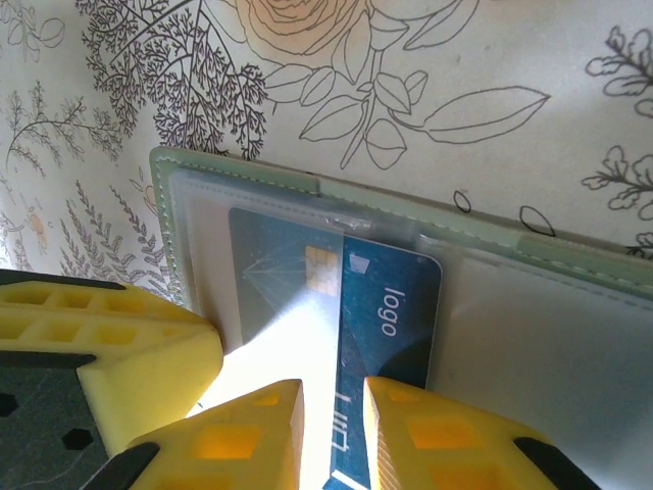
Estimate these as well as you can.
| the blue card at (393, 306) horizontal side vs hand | Right |
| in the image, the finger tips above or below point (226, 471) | Above |
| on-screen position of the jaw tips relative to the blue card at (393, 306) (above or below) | Below |
